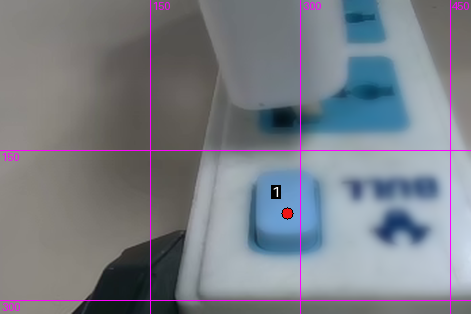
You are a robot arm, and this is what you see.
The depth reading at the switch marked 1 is 9.2 cm.
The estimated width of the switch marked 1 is 1.2 cm.
